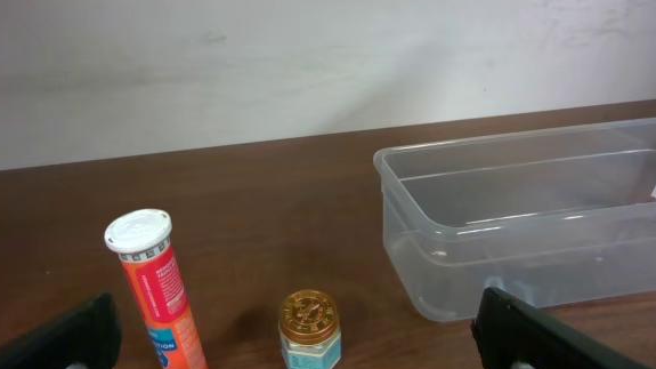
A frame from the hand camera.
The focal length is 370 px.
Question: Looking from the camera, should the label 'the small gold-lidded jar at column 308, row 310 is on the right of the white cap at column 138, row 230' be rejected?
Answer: No

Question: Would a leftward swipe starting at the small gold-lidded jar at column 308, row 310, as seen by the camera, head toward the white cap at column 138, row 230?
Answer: Yes

